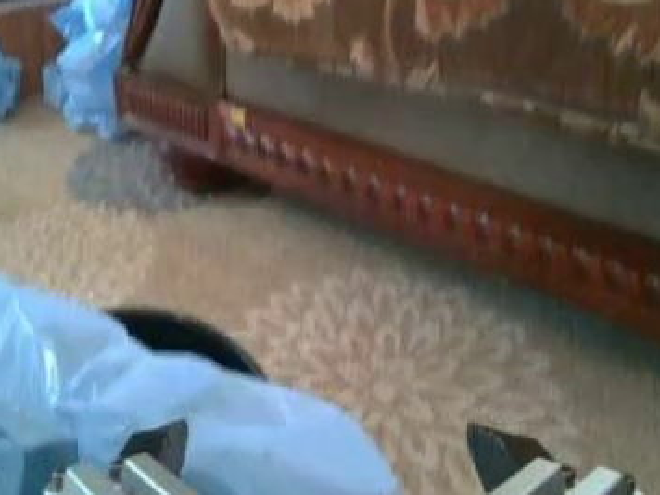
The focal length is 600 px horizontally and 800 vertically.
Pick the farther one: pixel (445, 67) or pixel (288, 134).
pixel (288, 134)
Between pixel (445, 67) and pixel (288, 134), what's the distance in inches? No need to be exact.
12
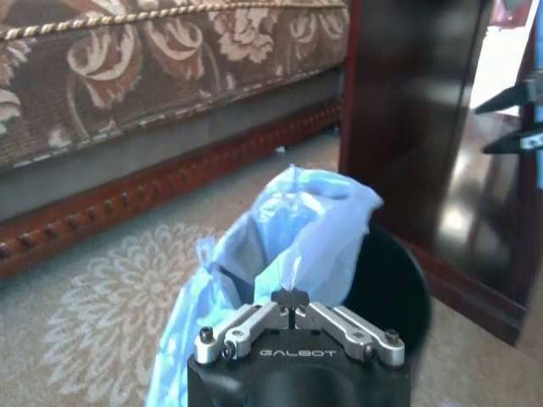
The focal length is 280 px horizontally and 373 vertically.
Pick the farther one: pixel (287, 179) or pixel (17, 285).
pixel (17, 285)
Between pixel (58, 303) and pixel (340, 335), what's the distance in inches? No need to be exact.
29
